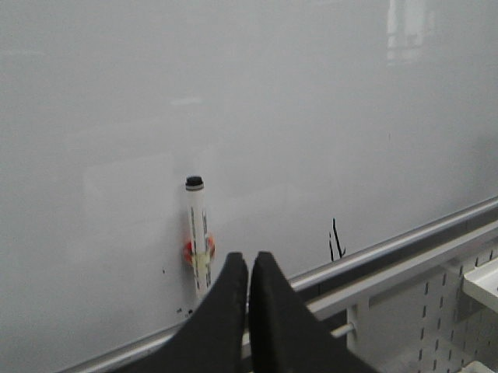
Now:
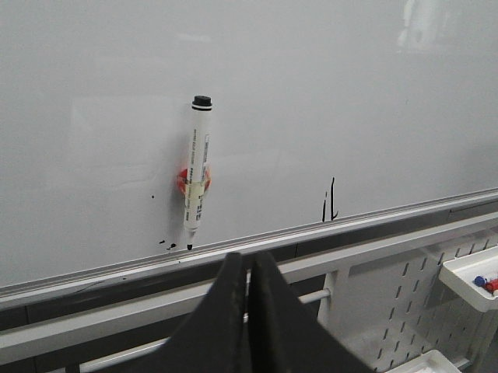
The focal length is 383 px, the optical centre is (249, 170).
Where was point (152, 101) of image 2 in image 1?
[149, 188]
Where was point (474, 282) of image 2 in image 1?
[496, 289]
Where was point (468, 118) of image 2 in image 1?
[458, 135]
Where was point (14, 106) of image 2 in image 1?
[28, 220]
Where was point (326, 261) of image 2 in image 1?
[345, 296]
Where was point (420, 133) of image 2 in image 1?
[412, 159]
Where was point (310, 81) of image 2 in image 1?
[293, 138]
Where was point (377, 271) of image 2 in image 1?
[397, 296]
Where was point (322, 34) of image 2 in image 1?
[297, 95]
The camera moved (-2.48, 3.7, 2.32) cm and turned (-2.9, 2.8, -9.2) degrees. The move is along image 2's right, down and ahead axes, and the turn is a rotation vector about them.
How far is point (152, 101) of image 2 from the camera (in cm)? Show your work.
Match in image 1: (149, 188)
Lens distortion: small
Without the rotation = (149, 188) rotated by (2.9, -2.8, 9.2) degrees = (129, 151)
Disparity in y = 151 - 101 = 50 px
Pixels from centre = 151 - 170 = -19 px
Depth = (focal length * move down - pixels from centre * move ahead) / disparity = (383 * 3.7 - (-19) * 2.32) / 50 = (1417.1 - (-44.08)) / 50 = 1461.18 / 50 = 29.2 cm
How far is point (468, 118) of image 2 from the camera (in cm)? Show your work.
Match in image 1: (458, 135)
Lens distortion: small
Without the rotation = (458, 135) rotated by (2.9, -2.8, 9.2) degrees = (439, 148)
Disparity in y = 148 - 118 = 30 px
Pixels from centre = 148 - 170 = -22 px
Depth = (focal length * move down - pixels from centre * move ahead) / disparity = (383 * 3.7 - (-22) * 2.32) / 30 = (1417.1 - (-51.04)) / 30 = 1468.14 / 30 = 48.9 cm
